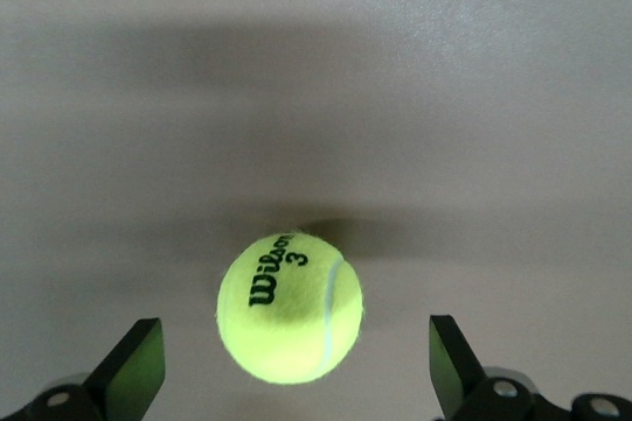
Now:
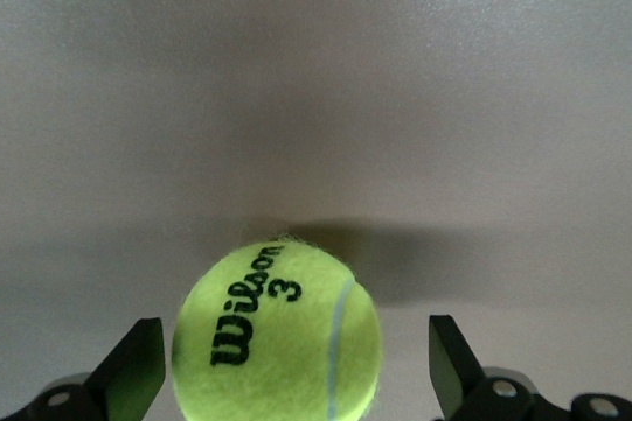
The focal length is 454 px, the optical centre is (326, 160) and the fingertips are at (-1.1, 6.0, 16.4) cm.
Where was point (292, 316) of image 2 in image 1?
[302, 275]
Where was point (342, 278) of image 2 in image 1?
[335, 255]
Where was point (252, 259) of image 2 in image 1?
[274, 242]
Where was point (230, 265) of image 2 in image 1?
[259, 246]
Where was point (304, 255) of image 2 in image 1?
[308, 240]
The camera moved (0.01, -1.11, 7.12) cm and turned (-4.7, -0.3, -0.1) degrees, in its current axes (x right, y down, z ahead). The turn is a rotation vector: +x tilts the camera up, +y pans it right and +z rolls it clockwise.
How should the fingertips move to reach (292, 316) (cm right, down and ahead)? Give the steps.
Same point in image 1: (302, 275)
Lens distortion: small
With the camera's turn undone = (302, 275) rotated by (4.7, 0.3, 0.1) degrees = (305, 236)
Parallax in y = 236 - 316 = -80 px
Pixels from centre = 236 - 160 = 76 px
Depth = (focal length · move down - pixels from centre · move ahead) / parallax = (454 · (-1.11) - 76 · 7.12) / (-80) = (-503.94 - 541.12) / (-80) = -1045.06 / (-80) = 13.1 cm
Right of the camera = (x - centre x) · depth / focal length = (292 - 326) · 13.1 / 454 = -1.0 cm
Down from the camera = (y - centre y) · depth / focal length = (316 - 160) · 13.1 / 454 = 4.5 cm
From the fingertips = (right, down, depth) - fingertips = (-1.0, 4.5, 13.1) - (-1.1, 6.0, 16.4) = (0.1, -1.5, -3.3) cm
If I closed now, would that point be between the fingertips? no
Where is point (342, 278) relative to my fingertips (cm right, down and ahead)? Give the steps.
Same point in image 1: (335, 255)
Lens distortion: small
With the camera's turn undone = (335, 255) rotated by (4.7, 0.3, 0.1) degrees = (337, 217)
Parallax in y = 217 - 278 = -61 px
Pixels from centre = 217 - 160 = 57 px
Depth = (focal length · move down - pixels from centre · move ahead) / parallax = (454 · (-1.11) - 57 · 7.12) / (-61) = (-503.94 - 405.84) / (-61) = -909.78 / (-61) = 14.9 cm
Right of the camera = (x - centre x) · depth / focal length = (342 - 326) · 14.9 / 454 = 0.5 cm
Down from the camera = (y - centre y) · depth / focal length = (278 - 160) · 14.9 / 454 = 3.9 cm
From the fingertips = (right, down, depth) - fingertips = (0.5, 3.9, 14.9) - (-1.1, 6.0, 16.4) = (1.6, -2.1, -1.5) cm
If I closed now, would that point be between the fingertips? no
